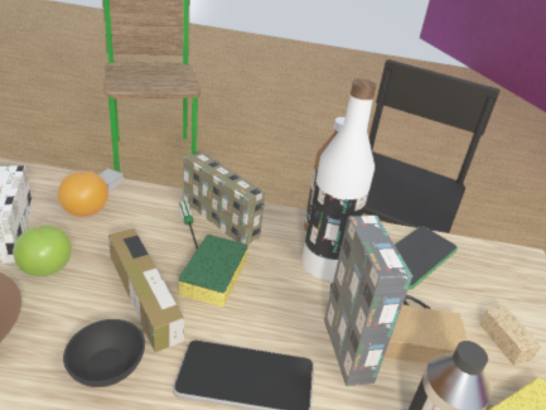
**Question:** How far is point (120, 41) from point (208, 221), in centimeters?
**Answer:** 192.5 centimetres

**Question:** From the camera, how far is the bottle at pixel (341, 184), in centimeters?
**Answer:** 61.9 centimetres

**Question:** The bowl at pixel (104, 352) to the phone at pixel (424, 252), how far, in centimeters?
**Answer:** 50.5 centimetres

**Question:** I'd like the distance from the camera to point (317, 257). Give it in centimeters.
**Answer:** 70.1 centimetres

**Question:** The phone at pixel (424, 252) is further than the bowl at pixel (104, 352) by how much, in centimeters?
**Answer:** 20.4 centimetres

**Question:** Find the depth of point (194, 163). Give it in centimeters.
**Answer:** 77.4 centimetres

